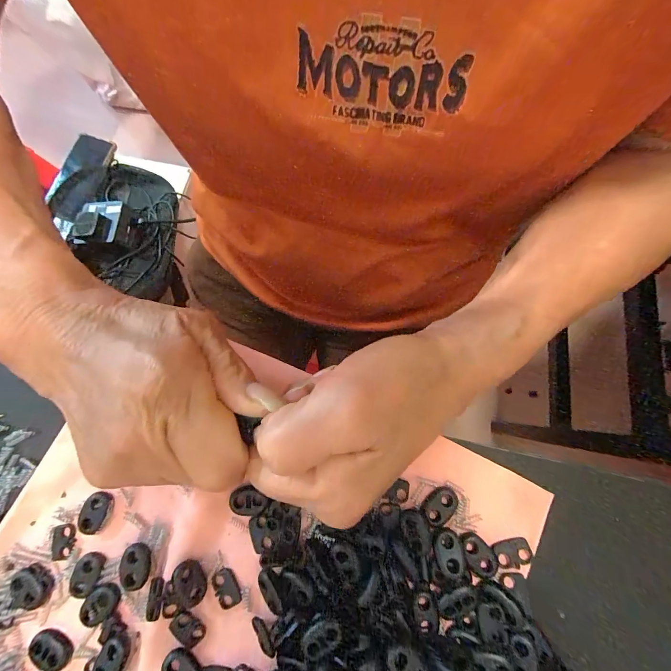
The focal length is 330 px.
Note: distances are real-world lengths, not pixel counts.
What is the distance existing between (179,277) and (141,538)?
438mm

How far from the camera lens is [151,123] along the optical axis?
118.9cm

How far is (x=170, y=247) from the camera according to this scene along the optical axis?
538 mm

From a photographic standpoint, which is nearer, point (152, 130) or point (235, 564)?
point (235, 564)

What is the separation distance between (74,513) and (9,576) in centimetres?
4.4

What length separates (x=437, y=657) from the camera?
0.495 feet

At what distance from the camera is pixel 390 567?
0.539 feet

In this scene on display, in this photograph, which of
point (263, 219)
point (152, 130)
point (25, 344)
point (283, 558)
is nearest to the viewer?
point (25, 344)

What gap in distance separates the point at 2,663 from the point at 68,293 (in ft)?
0.64

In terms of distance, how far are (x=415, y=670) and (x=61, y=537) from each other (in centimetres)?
19.8

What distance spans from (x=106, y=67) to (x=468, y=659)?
1577mm

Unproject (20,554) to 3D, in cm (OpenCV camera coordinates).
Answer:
(-17.5, 12.2, 18.1)

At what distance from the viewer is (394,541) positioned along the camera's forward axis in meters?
0.17

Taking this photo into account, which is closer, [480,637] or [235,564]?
[480,637]

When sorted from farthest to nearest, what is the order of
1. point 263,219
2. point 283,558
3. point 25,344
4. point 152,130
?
point 152,130, point 263,219, point 283,558, point 25,344

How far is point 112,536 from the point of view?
0.18 meters

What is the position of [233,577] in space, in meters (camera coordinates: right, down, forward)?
(-0.055, 0.130, 0.175)

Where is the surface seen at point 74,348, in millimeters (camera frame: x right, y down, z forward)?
(-111, 5, 139)

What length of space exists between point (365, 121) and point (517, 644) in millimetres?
272

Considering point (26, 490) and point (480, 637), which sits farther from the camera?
point (26, 490)

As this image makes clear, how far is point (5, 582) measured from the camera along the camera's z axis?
0.582 feet

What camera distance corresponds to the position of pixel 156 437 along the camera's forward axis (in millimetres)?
122

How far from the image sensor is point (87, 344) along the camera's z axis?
0.14 m
